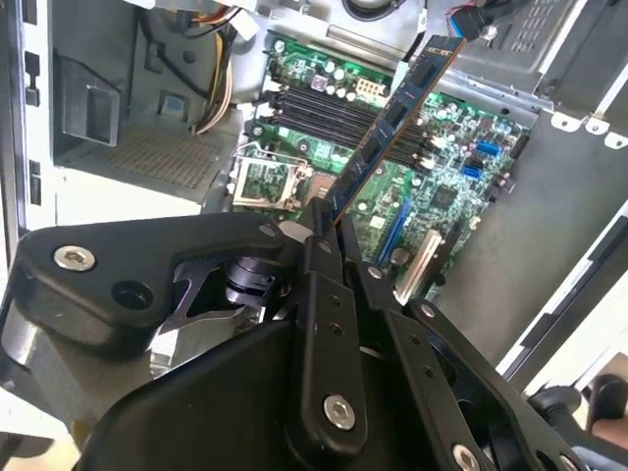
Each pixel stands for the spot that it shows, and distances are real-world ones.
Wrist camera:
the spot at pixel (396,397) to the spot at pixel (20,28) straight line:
21.5 centimeters
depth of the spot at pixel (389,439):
7.0 centimeters
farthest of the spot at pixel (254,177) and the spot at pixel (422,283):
the spot at pixel (422,283)
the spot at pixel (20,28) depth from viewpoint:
17.2 centimeters
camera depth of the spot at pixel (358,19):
31.4 centimeters
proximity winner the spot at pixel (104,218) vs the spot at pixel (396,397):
the spot at pixel (396,397)
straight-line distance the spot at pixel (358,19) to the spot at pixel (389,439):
32.5 centimeters
